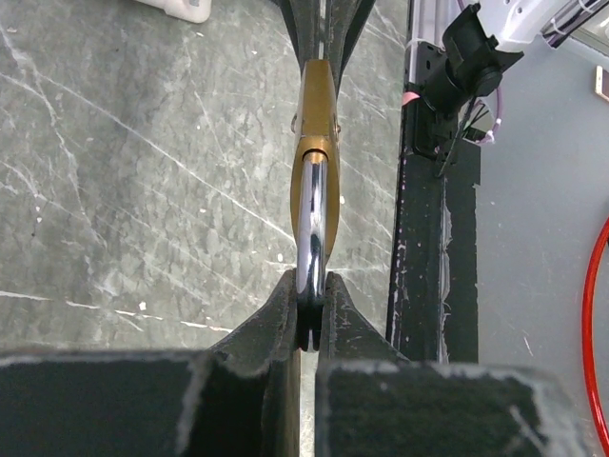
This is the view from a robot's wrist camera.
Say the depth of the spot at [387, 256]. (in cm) The camera is 49 centimetres from the spot at [387, 256].
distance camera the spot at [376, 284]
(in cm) I'd estimate 47 centimetres.
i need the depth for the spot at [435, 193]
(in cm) Looks like 54 centimetres.
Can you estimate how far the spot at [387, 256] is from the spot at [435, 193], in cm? It's about 12 centimetres.
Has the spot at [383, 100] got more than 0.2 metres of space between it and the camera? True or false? true
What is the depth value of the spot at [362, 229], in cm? Its depth is about 49 centimetres.
